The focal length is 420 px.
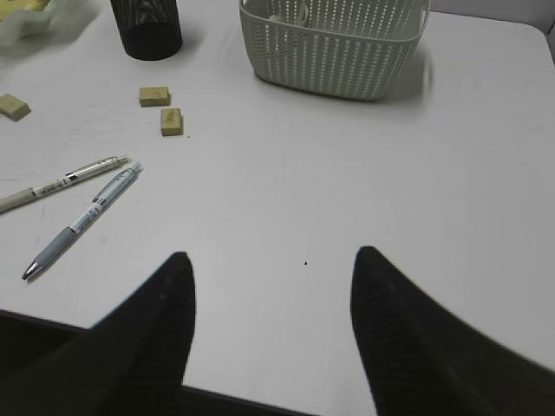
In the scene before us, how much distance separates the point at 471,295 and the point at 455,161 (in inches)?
6.01

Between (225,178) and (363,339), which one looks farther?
(225,178)

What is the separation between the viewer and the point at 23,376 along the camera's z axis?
0.064 meters

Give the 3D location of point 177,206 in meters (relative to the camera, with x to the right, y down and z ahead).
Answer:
(-0.098, 0.014, 0.408)

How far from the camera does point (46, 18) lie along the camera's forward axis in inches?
21.39

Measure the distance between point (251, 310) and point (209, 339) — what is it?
39 millimetres

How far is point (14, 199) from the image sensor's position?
39.8cm

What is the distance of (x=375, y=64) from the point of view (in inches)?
17.97

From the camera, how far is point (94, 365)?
0.067 m

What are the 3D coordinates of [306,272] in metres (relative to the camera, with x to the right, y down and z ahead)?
(0.024, 0.070, 0.368)

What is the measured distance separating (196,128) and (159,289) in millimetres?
396

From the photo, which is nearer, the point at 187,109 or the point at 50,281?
the point at 50,281

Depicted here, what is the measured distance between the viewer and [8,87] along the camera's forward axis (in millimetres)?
505

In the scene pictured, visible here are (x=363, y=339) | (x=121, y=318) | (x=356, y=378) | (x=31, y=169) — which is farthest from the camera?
(x=31, y=169)

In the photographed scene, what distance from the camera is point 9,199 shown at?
1.304ft

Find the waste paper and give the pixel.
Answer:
(276, 18)

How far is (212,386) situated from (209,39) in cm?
44.2

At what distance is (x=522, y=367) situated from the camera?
0.221ft
